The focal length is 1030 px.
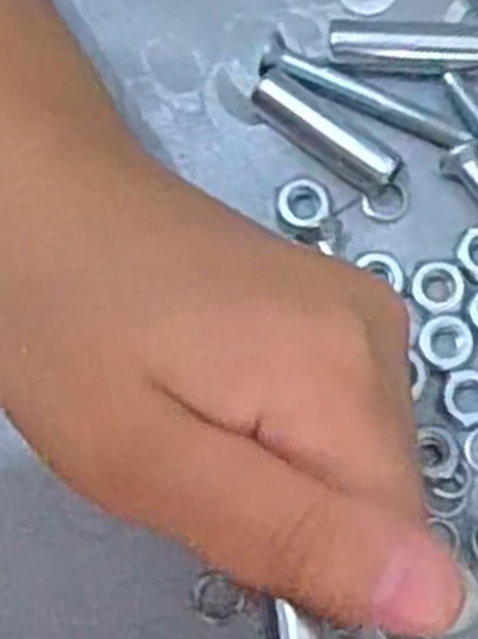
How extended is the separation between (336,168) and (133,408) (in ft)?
0.345

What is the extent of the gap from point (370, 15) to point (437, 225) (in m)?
0.057

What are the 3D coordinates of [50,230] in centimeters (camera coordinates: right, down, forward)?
(-3.4, -1.6, 19.1)

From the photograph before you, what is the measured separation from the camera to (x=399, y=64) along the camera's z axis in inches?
10.03

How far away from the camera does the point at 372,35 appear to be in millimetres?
254

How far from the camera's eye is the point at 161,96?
261mm

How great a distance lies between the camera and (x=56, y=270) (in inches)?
7.27

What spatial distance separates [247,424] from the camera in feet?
0.538

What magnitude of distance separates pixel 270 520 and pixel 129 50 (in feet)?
0.489

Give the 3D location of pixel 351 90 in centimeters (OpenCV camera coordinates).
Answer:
(2.8, -5.7, 25.4)

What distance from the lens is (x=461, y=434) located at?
9.41 inches

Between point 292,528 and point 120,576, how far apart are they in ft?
0.316

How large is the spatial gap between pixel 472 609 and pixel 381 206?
9.8 cm

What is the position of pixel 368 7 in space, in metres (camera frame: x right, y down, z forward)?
(0.033, -0.080, 0.262)

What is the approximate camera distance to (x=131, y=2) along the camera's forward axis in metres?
0.267

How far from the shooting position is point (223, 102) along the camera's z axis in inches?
10.20

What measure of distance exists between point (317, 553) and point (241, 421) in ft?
0.078

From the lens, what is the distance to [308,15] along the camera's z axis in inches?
10.39
